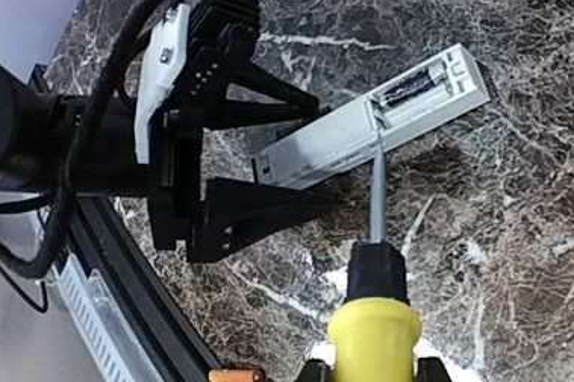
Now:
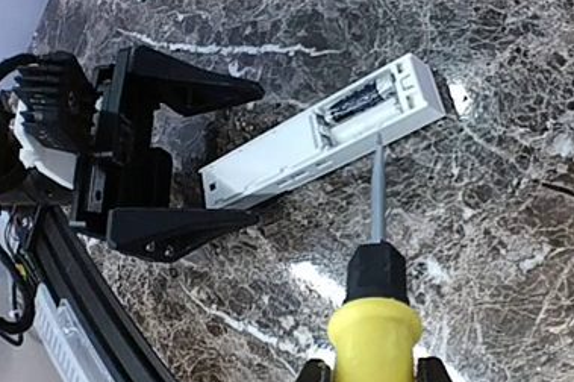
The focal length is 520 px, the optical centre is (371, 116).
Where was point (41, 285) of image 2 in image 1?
[71, 255]
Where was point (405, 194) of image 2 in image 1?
[450, 181]
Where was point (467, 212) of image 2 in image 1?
[507, 200]
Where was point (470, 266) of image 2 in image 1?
[507, 248]
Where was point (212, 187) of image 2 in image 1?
[266, 170]
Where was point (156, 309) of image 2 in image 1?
[195, 281]
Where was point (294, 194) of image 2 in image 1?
[344, 177]
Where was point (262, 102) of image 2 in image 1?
[315, 90]
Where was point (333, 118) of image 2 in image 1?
[388, 103]
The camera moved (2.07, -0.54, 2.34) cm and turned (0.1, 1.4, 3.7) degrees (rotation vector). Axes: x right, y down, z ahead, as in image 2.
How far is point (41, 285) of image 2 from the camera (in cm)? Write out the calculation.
Match in image 1: (71, 255)
Lens distortion: too large to triangulate
Estimated depth ≈ 43.0 cm
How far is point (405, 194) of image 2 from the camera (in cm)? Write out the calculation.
Match in image 1: (450, 181)
Lens distortion: small
Corrected for the turn = (450, 181) rotated by (-0.1, -1.4, -3.7) degrees = (441, 177)
Shift in x = 441 − 405 = 36 px
Pixels from centre = 441 − 371 = 70 px
Depth = (focal length × move right − pixels from centre × move ahead) / shift = (520 × 2.07 − 70 × 2.34) / 36 = (1076.4 − 163.8) / 36 = 912.6 / 36 = 25.4 cm
